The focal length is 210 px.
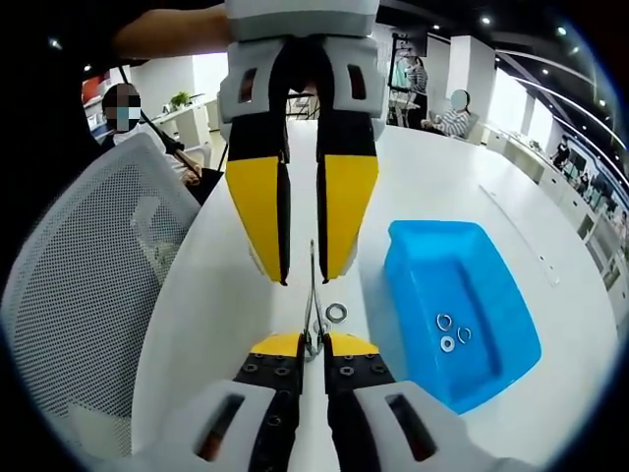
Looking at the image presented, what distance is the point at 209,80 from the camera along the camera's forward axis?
2.965m

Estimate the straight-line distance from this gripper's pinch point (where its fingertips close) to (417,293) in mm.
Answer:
72

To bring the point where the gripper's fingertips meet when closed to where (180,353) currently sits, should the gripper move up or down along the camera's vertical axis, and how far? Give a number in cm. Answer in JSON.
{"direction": "down", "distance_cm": 3.9}

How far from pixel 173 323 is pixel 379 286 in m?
0.206

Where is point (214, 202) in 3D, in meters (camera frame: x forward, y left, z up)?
(0.294, 0.159, 0.059)

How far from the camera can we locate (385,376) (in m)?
0.063

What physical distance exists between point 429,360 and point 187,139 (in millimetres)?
3625

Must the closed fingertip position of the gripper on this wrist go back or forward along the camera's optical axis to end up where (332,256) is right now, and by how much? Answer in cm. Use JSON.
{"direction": "back", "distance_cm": 5.0}

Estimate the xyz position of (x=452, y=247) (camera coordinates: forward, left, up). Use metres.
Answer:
(0.202, -0.156, -0.009)

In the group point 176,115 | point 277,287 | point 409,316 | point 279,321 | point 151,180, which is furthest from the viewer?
point 176,115

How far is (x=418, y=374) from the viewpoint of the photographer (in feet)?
0.371

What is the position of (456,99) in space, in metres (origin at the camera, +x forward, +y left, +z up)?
(1.426, -1.472, 1.471)

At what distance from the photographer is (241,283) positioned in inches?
7.58

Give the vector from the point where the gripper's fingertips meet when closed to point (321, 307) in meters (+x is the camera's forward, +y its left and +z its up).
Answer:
(0.051, -0.001, 0.002)

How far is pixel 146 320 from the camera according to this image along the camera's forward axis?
6.87 inches

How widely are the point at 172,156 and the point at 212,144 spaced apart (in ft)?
8.319

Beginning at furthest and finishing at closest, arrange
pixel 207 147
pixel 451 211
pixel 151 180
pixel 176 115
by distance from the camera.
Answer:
pixel 176 115 > pixel 207 147 > pixel 451 211 > pixel 151 180

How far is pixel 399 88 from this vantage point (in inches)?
53.44

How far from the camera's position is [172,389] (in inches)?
4.23

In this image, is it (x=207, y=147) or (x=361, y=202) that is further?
(x=207, y=147)

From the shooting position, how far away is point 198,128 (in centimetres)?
248.8

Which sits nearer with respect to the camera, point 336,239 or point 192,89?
point 336,239

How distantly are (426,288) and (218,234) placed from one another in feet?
0.812

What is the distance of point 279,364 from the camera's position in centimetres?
7.2

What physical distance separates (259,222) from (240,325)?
0.128 meters

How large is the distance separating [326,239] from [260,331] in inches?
4.92

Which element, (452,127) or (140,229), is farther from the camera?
(452,127)
